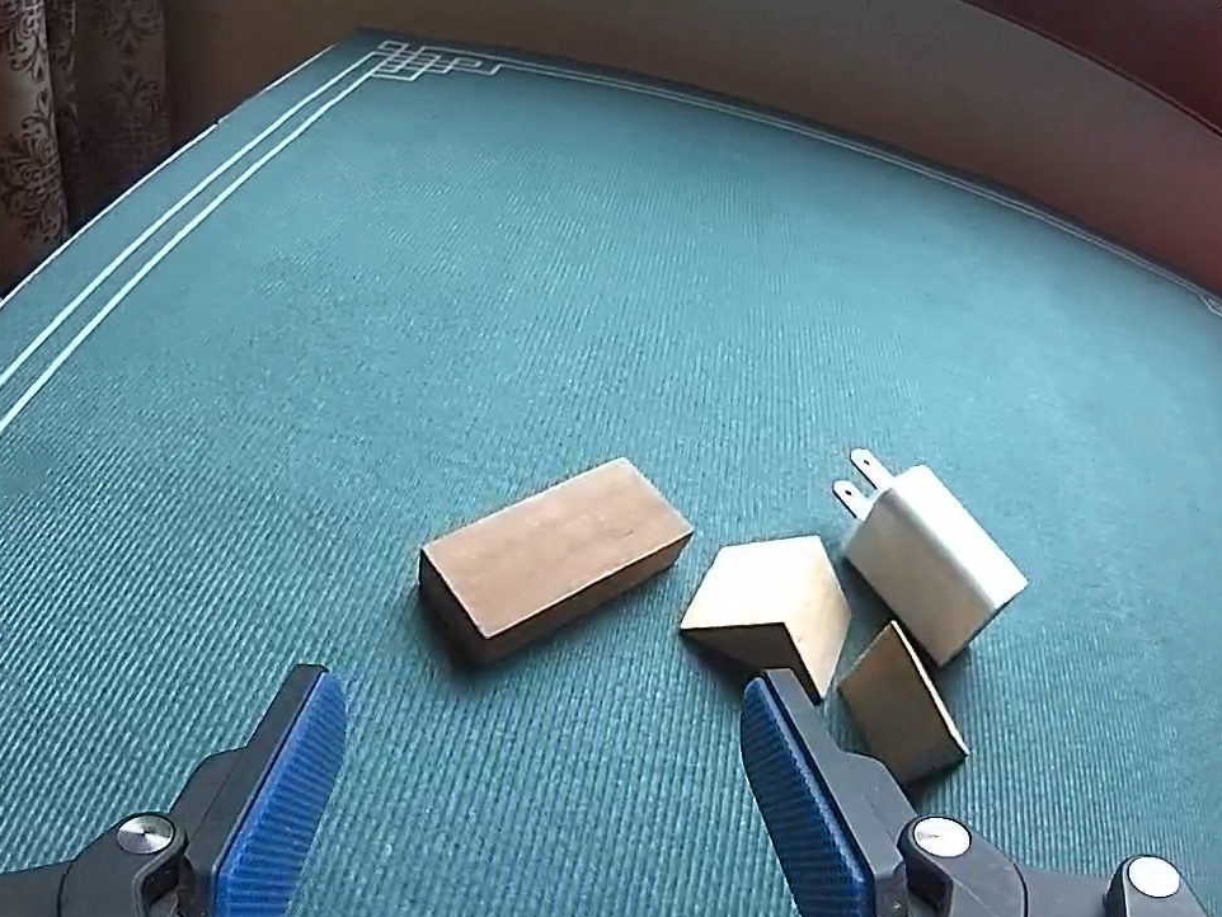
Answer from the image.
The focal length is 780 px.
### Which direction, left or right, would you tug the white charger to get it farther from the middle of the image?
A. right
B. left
A

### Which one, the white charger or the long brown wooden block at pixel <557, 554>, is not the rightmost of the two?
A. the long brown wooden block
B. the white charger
A

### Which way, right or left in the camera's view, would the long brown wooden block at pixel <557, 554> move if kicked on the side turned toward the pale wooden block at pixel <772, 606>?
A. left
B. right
A

